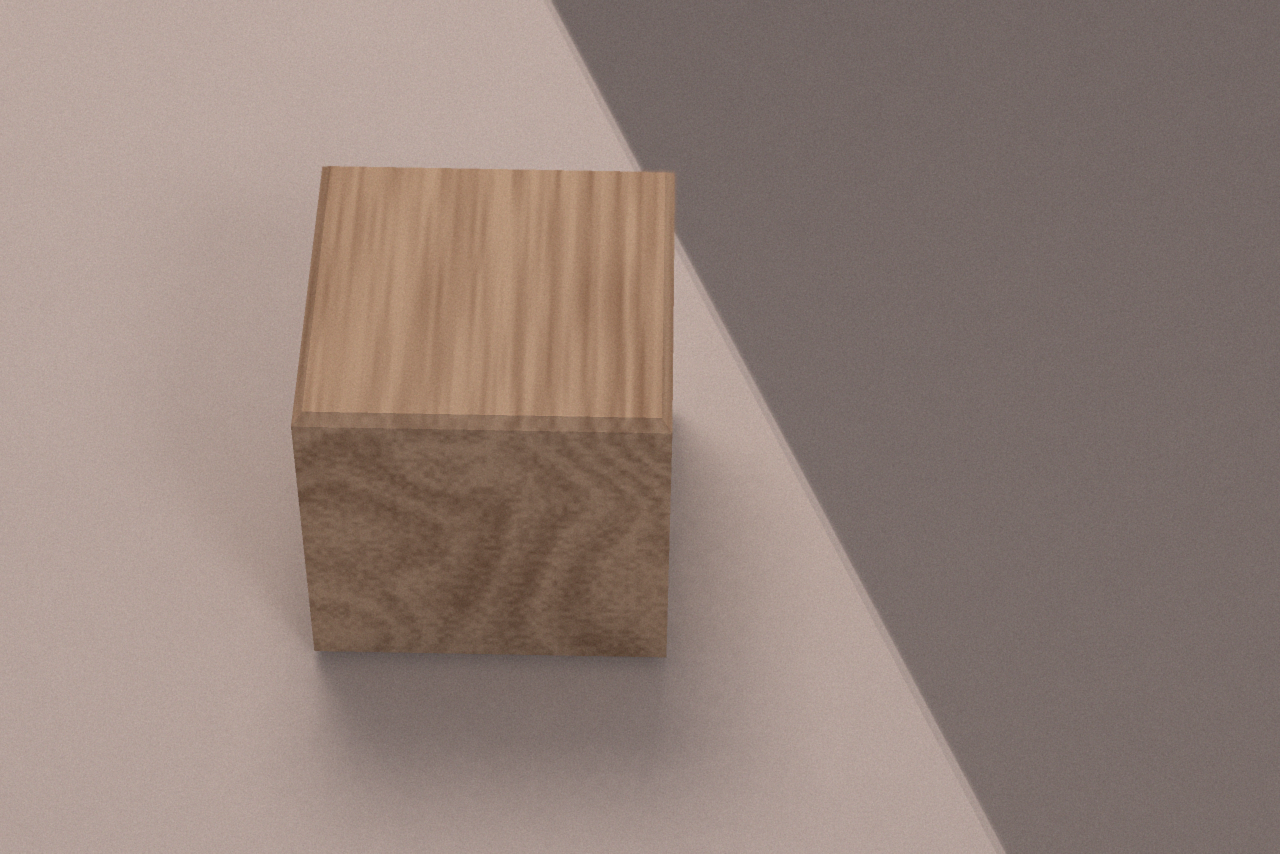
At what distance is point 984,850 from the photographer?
41.9 centimetres

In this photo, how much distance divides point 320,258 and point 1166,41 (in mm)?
1594

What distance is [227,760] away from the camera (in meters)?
0.427

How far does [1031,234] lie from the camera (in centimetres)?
184.2

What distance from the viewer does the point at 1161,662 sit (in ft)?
5.346

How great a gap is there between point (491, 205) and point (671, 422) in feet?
0.150

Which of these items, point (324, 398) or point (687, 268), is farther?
point (687, 268)

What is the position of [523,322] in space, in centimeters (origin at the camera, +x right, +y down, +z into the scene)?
(-1.5, -1.4, 41.5)

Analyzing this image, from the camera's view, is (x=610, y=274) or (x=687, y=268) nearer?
(x=610, y=274)

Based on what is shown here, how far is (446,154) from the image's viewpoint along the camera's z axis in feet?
1.669

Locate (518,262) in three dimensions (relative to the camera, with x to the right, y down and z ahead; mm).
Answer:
(-16, -22, 423)

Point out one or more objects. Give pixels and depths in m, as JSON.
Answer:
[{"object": "block", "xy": [488, 411], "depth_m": 0.405}]

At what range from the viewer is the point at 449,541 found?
16.56 inches

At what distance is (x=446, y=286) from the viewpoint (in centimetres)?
42.0

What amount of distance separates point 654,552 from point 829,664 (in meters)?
0.034

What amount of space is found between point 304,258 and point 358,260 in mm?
71

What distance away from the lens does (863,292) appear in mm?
1809

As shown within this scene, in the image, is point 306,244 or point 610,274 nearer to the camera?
point 610,274
